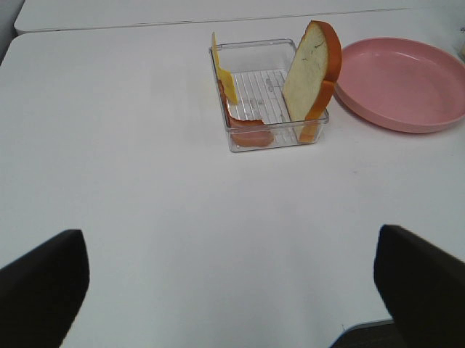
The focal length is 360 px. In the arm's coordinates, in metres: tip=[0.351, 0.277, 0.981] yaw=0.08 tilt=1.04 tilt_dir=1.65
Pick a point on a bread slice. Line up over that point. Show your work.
Bread slice: pixel (314, 69)
Going straight down, the gripper lands: below the picture
Error right in the picture ≈ 0.107 m
Error up in the picture ≈ 0.312 m
Picture right, in the arm's axes = (cos(yaw), sin(yaw)) = (cos(0.08), sin(0.08)) = (0.997, 0.080)
Picture up, in the arm's axes = (-sin(yaw), cos(yaw)) = (-0.080, 0.997)
Move = error right · picture right + error up · picture up = 0.107 · (0.997, 0.080) + 0.312 · (-0.080, 0.997) = (0.082, 0.320) m
New position = tip + move = (0.351, 0.277) + (0.082, 0.320) = (0.433, 0.597) m
Length of the move = √(0.082² + 0.320²) = 0.330 m
Lined up to begin with (within 0.02 m)? 0.330 ≥ 0.02, so no
